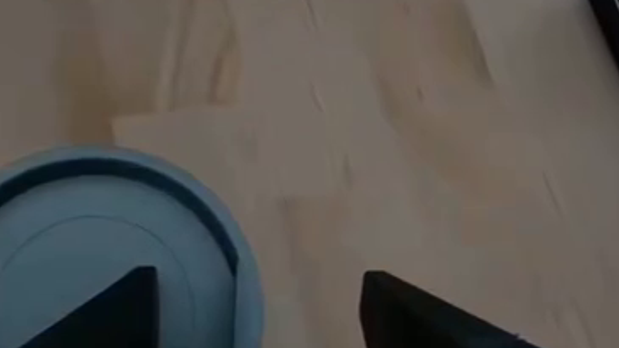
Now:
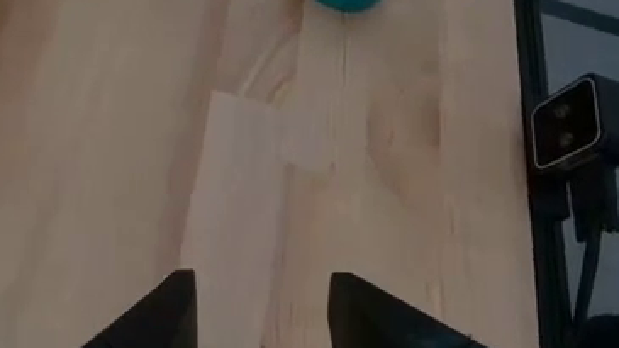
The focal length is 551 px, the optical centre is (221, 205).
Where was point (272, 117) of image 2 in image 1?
[226, 126]
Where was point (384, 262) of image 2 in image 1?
[481, 300]
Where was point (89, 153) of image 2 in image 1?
out of view
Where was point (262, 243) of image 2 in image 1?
out of view
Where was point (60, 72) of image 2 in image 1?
out of view
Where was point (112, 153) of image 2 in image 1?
out of view
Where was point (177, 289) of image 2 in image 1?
on the gripper
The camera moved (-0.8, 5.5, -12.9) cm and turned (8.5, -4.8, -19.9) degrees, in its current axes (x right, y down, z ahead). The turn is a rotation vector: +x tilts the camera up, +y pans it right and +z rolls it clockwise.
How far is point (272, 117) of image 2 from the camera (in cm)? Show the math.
Same point in image 1: (226, 126)
Lens distortion: small
Without the rotation = (226, 126) rotated by (-8.5, 4.8, 19.9) degrees = (284, 221)
Parallax in y = 221 - 117 = 104 px
Pixels from centre = 221 - 205 = 16 px
Depth = (focal length * move down - pixels from centre * move ahead) / parallax = (551 * 5.5 - 16 * (-12.9)) / 104 = (3030.5 - (-206.4)) / 104 = 3236.9 / 104 = 31.1 cm
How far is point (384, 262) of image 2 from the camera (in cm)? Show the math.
Same point in image 1: (481, 300)
Lens distortion: small
Without the rotation = (481, 300) rotated by (-8.5, 4.8, 19.9) degrees = (486, 493)
Parallax in y = 493 - 262 = 231 px
Pixels from centre = 493 - 205 = 288 px
Depth = (focal length * move down - pixels from centre * move ahead) / parallax = (551 * 5.5 - 288 * (-12.9)) / 231 = (3030.5 - (-3715.2)) / 231 = 6745.7 / 231 = 29.2 cm
